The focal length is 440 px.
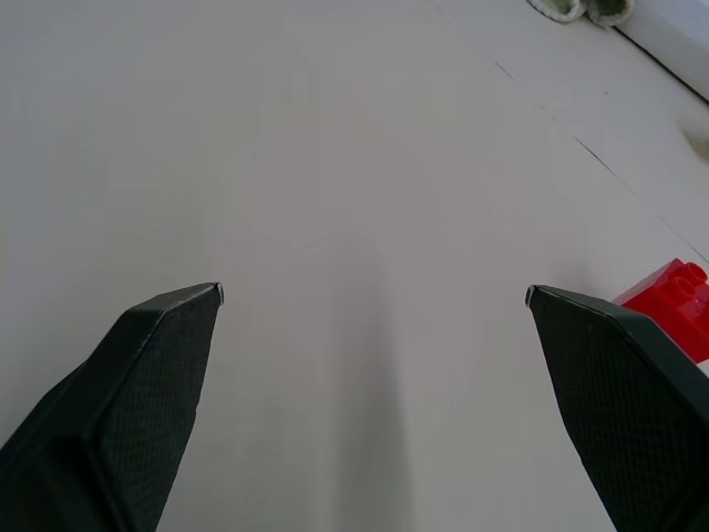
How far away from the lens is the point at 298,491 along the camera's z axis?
112 mm

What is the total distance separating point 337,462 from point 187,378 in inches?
2.38

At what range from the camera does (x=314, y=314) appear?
0.150 m

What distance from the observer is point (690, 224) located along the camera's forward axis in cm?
29.2

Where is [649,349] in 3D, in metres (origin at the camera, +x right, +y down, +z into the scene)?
(0.044, 0.013, 0.064)

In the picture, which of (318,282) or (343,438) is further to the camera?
(318,282)

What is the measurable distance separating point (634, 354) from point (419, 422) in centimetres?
8.5

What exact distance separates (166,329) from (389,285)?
10.8 cm

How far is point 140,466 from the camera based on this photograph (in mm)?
62

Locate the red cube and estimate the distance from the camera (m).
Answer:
[676, 306], 0.166 m

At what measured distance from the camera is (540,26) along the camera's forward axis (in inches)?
18.08

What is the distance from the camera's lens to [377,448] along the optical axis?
129 millimetres

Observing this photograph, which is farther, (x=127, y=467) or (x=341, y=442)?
(x=341, y=442)

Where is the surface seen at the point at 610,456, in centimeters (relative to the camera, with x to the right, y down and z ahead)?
(4.1, 3.0, 6.9)

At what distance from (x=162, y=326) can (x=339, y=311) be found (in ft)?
0.291

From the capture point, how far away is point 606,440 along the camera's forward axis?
7.0 cm

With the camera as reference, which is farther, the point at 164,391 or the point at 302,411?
the point at 302,411

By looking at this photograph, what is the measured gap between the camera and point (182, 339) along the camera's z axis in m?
0.078
